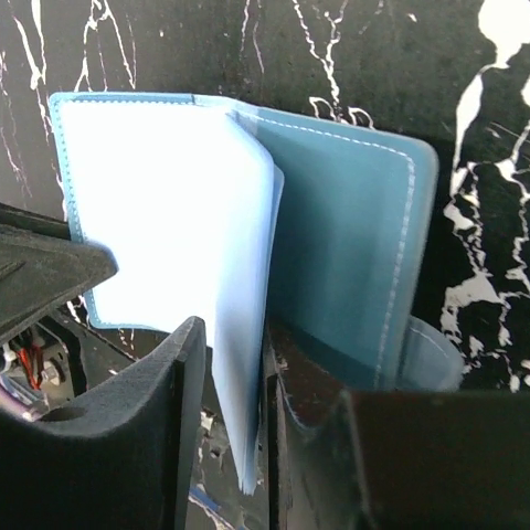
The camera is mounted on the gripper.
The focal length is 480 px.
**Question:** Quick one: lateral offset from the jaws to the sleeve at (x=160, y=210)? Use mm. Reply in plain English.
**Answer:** Around 26 millimeters left.

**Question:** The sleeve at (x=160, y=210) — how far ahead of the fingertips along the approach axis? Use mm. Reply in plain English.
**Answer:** Still 48 millimeters.

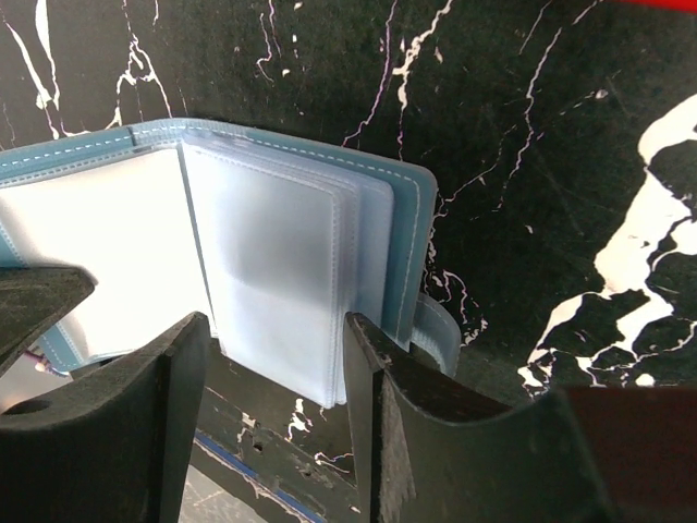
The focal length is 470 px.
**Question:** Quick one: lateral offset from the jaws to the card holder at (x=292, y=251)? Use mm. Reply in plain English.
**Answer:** Around 7 millimeters right.

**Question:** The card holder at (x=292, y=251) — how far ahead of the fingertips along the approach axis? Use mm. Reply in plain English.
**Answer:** Still 16 millimeters.

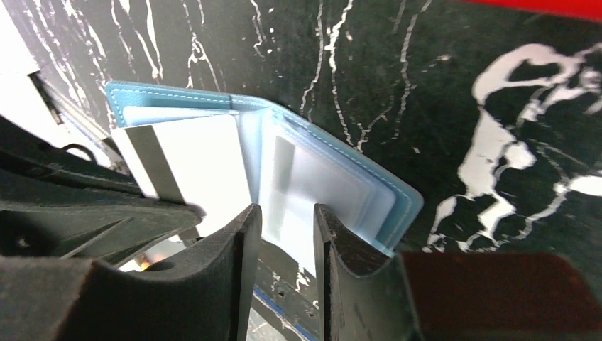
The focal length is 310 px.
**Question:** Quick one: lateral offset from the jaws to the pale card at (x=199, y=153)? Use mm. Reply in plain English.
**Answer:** Around 42 millimeters left.

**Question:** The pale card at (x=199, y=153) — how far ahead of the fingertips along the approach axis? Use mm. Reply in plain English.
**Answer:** Still 24 millimeters.

